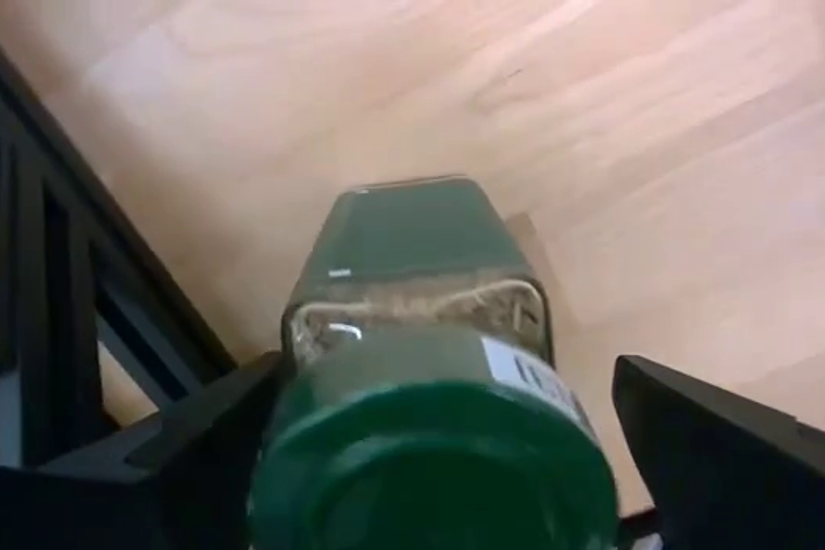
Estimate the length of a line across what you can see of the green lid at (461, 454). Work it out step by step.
Real span ~ 3.6 cm
Opposite edges: (264, 454), (601, 454)
Span in the image = 601 - 264 = 337 px
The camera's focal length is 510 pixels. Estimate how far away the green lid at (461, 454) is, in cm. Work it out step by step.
Distance = focal length * real span / span in the image = 510 * 3.6 / 337 = 5.4 cm
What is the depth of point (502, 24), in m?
0.136
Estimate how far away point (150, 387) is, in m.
0.154
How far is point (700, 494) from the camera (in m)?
0.079
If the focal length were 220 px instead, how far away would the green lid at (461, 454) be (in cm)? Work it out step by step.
Distance = focal length * real span / span in the image = 220 * 3.6 / 337 = 2.4 cm
